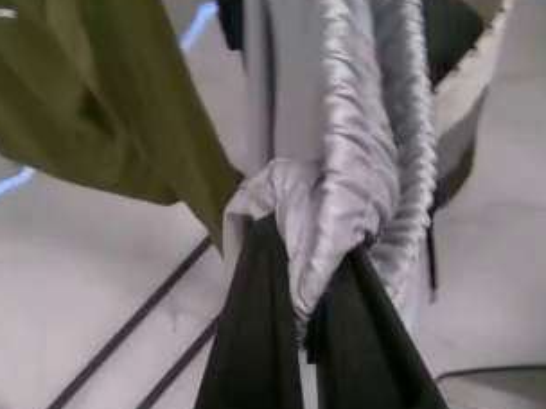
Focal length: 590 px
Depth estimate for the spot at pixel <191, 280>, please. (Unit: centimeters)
Approx. 119.5 cm

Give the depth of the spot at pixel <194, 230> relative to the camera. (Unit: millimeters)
Approx. 1270 mm

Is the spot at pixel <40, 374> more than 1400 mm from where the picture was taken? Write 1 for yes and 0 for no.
0

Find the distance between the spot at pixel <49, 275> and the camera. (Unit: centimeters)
Approx. 126.2 cm

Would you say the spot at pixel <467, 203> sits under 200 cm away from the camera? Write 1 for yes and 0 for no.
1

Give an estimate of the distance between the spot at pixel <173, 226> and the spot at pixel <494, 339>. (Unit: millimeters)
Approx. 688 mm

